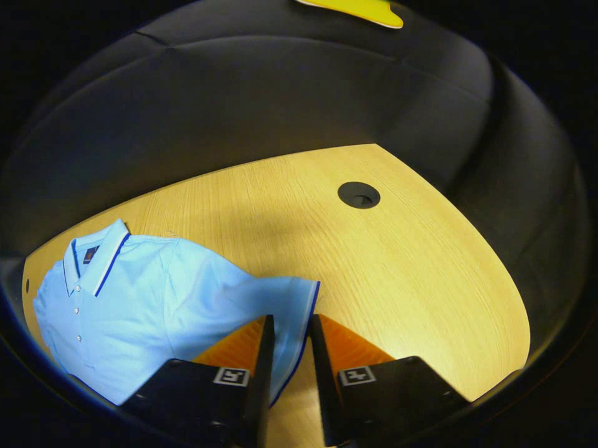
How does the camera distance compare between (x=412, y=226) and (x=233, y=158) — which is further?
(x=233, y=158)

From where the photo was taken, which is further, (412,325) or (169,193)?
(169,193)

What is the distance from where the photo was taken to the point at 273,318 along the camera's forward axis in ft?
0.440

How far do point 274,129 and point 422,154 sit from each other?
317 mm

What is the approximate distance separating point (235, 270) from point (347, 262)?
10.1 cm

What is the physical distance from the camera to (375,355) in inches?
3.12

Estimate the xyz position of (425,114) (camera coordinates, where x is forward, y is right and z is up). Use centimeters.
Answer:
(27.2, 25.0, 24.4)

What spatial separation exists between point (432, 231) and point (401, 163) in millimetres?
168

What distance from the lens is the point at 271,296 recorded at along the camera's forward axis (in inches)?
5.86

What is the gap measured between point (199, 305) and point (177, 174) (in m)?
0.224

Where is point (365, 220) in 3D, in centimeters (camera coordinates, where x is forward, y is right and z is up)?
(20.8, 7.2, 0.4)

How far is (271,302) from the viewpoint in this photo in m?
0.146

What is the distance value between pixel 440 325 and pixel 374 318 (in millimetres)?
70

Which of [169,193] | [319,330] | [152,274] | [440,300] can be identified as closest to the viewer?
[319,330]

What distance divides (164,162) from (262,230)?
18.7 cm

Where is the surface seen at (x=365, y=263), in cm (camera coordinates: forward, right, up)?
(17.1, 6.1, -4.0)

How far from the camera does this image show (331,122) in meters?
0.271

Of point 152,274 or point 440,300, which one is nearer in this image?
point 440,300

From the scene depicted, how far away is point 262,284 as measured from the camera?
0.155 m

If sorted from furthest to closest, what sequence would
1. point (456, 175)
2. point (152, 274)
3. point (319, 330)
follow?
point (456, 175)
point (152, 274)
point (319, 330)

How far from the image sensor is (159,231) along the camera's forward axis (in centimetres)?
20.0

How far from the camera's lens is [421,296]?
14.3 centimetres

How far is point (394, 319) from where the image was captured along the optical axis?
5.16 inches
